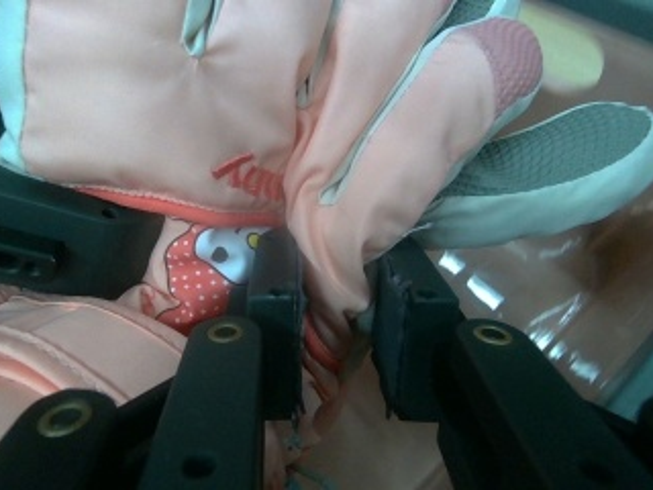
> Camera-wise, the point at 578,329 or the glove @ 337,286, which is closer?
the glove @ 337,286
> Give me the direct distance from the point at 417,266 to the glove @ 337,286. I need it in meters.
~0.016m
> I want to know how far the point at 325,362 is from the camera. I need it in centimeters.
~9.7cm
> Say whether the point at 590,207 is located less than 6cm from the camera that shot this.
no
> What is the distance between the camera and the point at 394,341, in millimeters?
~79mm
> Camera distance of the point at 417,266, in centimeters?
~8.5cm
